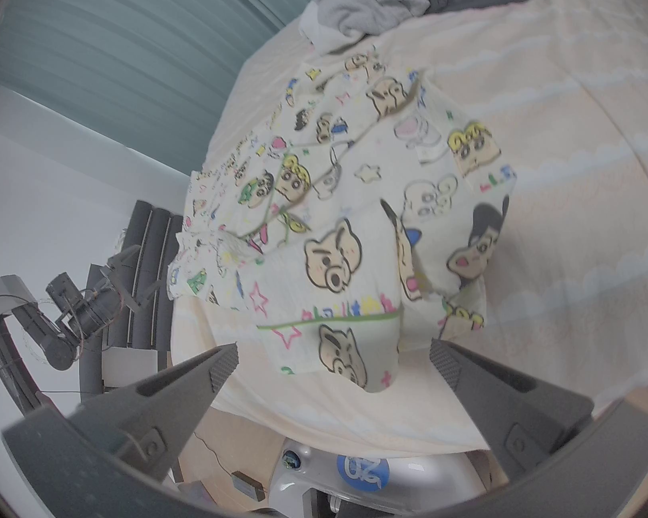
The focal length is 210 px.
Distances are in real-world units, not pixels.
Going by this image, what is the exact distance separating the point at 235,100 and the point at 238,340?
80.9cm

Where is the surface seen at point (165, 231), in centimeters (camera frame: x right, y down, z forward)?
(-141.2, -21.9, 156.6)

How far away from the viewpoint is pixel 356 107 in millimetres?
176

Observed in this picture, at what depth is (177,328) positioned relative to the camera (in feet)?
1.152

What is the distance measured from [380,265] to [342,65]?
0.282 m

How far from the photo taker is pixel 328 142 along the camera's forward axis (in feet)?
0.657

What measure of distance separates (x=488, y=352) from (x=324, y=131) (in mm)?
250

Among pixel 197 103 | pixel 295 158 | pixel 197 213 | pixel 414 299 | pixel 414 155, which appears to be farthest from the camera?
pixel 197 103

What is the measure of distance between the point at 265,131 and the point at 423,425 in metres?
0.450

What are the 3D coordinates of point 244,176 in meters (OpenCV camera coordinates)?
(-0.139, -0.142, 0.332)

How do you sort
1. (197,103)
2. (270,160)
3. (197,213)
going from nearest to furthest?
1. (270,160)
2. (197,213)
3. (197,103)

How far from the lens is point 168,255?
153.6cm

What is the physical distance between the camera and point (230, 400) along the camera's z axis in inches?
8.56

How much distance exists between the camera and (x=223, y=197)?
1.171 ft

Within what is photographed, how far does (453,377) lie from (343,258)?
0.274 ft

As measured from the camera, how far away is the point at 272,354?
0.156 m

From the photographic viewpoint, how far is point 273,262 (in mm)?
156

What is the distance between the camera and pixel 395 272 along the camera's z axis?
0.101 metres

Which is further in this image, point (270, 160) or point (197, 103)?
point (197, 103)

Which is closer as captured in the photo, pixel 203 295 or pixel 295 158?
pixel 295 158

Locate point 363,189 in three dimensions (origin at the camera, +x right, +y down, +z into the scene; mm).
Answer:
(35, -61, 173)

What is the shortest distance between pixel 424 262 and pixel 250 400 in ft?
0.747

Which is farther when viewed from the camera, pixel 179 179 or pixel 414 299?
pixel 179 179
